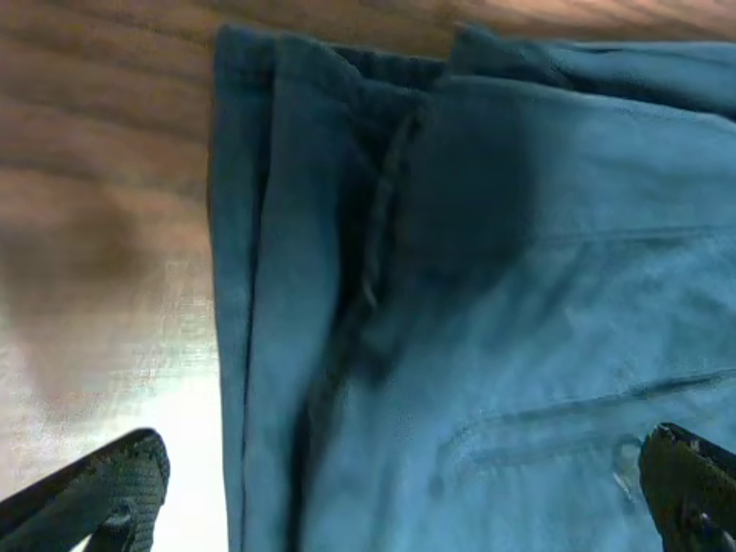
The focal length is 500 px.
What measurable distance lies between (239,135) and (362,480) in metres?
0.11

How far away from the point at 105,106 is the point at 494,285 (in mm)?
120

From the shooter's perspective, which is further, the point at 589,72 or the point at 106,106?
the point at 589,72

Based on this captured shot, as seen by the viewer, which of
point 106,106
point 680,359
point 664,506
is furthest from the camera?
point 680,359

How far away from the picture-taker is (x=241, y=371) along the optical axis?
139 mm

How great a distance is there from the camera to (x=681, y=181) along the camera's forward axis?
0.597 ft

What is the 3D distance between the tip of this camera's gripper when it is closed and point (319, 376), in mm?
57

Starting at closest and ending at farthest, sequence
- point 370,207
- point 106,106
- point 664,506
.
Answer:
1. point 664,506
2. point 106,106
3. point 370,207

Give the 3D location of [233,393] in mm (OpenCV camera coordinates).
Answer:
(-37, 32, 140)

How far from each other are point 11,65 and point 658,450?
0.15 metres

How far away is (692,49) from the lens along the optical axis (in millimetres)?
173

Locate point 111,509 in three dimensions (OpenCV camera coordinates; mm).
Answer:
(-40, 37, 81)

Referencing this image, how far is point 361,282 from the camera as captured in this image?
14.9 centimetres

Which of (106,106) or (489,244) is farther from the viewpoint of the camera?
(489,244)

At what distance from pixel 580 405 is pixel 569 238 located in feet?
0.21

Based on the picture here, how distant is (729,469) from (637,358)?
5.25 inches

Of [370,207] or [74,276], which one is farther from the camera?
[370,207]

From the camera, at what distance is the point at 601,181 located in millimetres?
170

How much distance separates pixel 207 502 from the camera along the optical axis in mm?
143

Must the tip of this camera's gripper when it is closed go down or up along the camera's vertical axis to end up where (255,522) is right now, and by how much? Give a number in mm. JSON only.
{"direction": "down", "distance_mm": 37}

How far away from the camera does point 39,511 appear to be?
6.6 centimetres

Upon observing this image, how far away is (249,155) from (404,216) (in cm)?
4.7

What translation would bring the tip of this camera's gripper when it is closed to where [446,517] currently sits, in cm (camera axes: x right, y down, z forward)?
(2.1, 5.0, 7.5)

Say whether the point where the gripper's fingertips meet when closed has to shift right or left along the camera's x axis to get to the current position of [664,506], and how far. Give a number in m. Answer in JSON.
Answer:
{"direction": "right", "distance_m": 0.046}

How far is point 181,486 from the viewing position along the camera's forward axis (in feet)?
0.46

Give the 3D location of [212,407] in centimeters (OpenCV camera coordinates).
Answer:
(-4.2, 3.6, 13.9)

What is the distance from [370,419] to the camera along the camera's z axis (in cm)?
15.2
